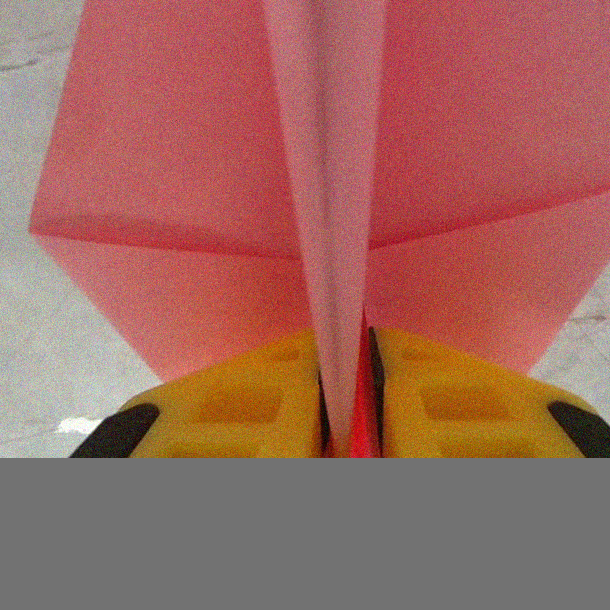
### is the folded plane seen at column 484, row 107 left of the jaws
no

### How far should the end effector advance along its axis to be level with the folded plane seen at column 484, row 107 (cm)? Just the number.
1.7

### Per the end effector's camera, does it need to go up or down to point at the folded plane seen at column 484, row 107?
up

